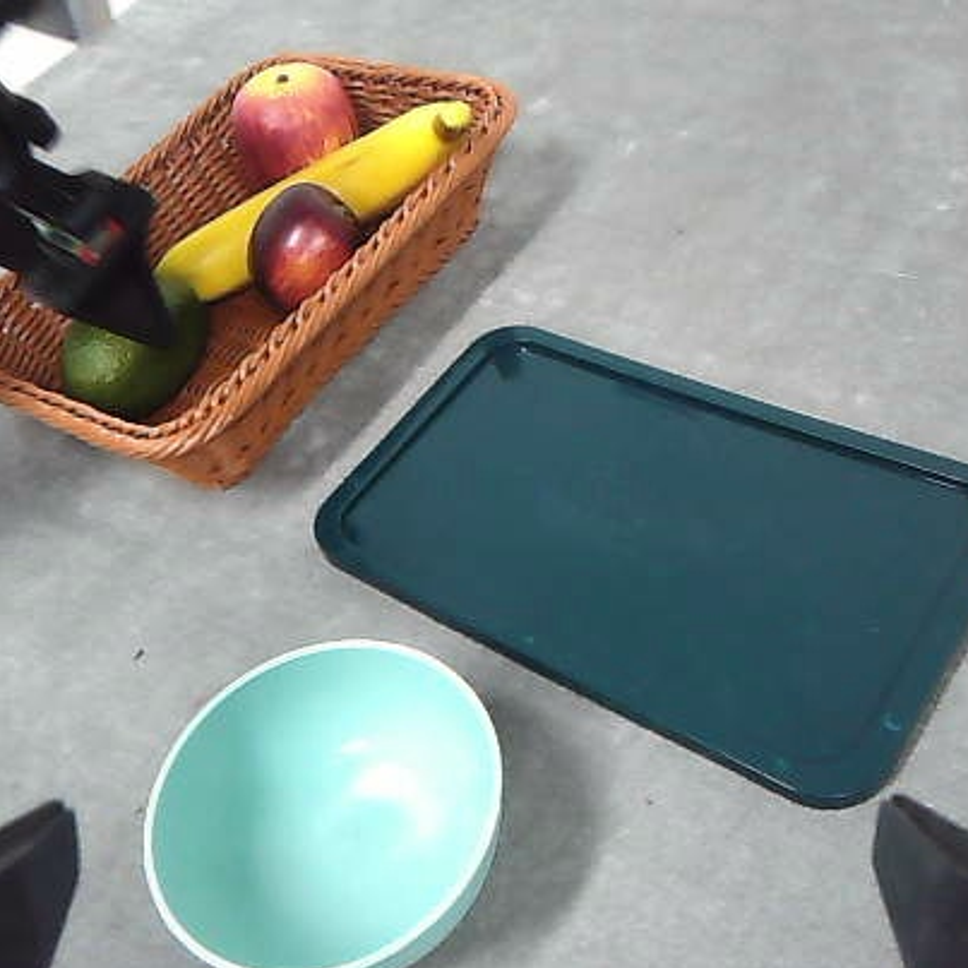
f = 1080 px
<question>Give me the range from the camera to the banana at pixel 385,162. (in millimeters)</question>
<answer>Roughly 565 millimeters.</answer>
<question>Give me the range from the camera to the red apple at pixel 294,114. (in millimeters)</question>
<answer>Roughly 588 millimeters.</answer>
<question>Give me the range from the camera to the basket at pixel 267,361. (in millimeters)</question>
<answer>Roughly 482 millimeters.</answer>
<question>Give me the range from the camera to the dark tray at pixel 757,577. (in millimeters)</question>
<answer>Roughly 431 millimeters.</answer>
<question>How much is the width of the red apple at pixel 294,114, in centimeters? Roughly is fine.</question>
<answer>Something like 7 centimeters.</answer>
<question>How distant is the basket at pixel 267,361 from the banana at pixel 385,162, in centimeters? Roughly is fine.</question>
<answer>Just about 15 centimeters.</answer>
